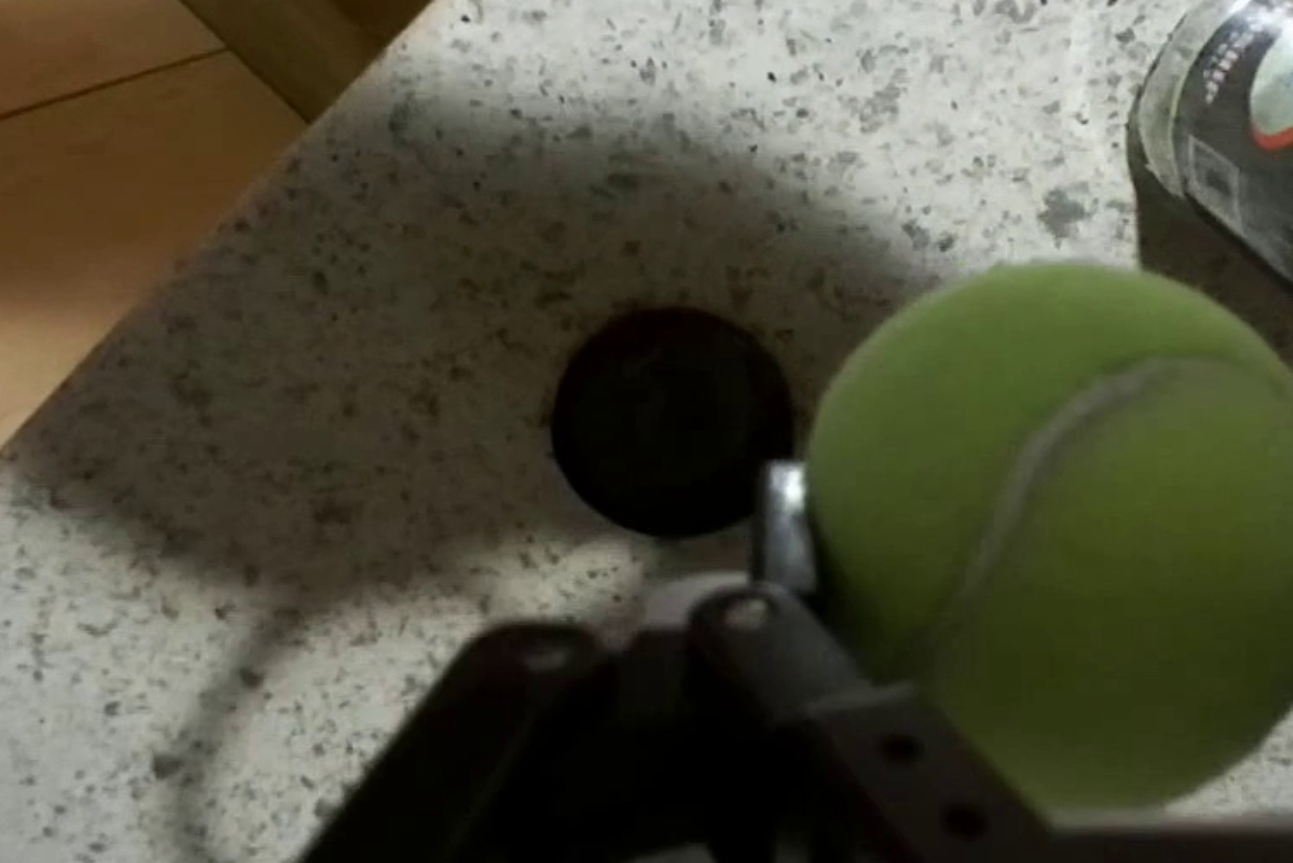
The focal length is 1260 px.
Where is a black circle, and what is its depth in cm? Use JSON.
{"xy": [674, 403], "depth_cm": 40.0}
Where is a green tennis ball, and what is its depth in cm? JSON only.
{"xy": [1071, 478], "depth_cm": 13.6}
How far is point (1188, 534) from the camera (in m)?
0.135
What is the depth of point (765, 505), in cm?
15.0
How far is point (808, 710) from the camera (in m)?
0.101
